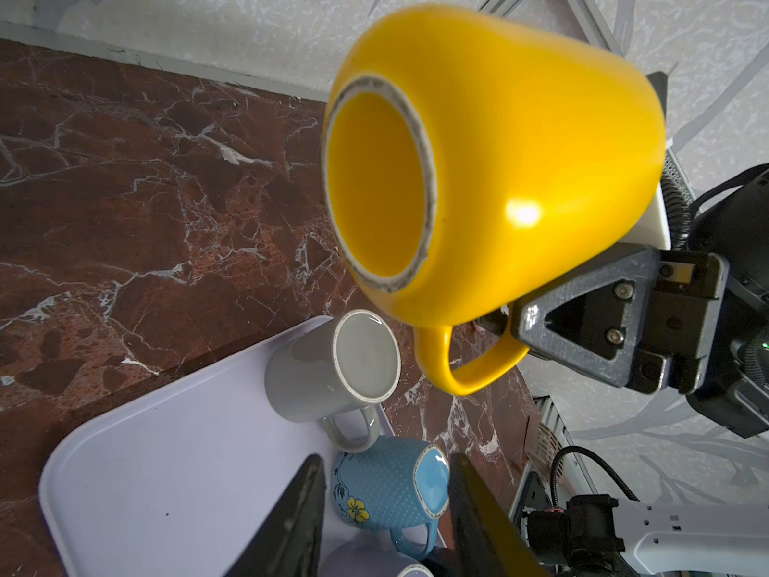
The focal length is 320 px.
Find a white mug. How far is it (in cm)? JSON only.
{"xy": [329, 373], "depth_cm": 25.1}
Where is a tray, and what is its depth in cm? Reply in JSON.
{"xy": [163, 483], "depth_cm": 24.2}
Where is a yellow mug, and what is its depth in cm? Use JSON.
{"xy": [493, 133], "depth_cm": 6.2}
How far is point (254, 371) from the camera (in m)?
0.318
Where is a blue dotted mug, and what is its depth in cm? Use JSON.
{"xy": [387, 482], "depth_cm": 28.8}
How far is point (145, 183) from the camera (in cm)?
31.0
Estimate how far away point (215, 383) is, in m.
0.290
